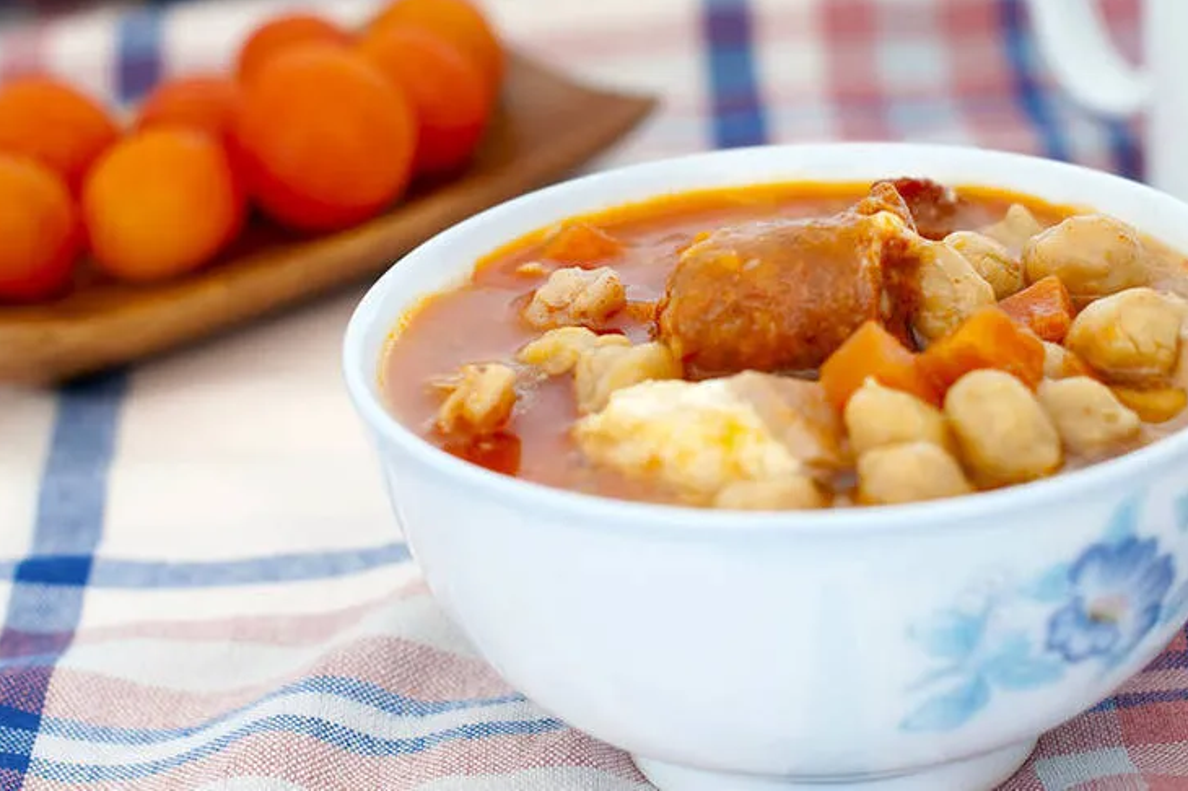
- What is the distance between the camera and the piece of meat at pixel (785, 290)? Tell me briefly.
- That's 38.2 centimetres.
- If I'm looking through this camera, how far away is the orange round fruit at pixel (324, 140)? Tell me briefly.
- 55.5 centimetres.
- please estimate depth for the stew in bowl
Tell me briefly.
- 38.2 centimetres from the camera.
- How far into the scene is the bowl rim, counting from the camera? Tell me briefly.
- That's 33.9 centimetres.
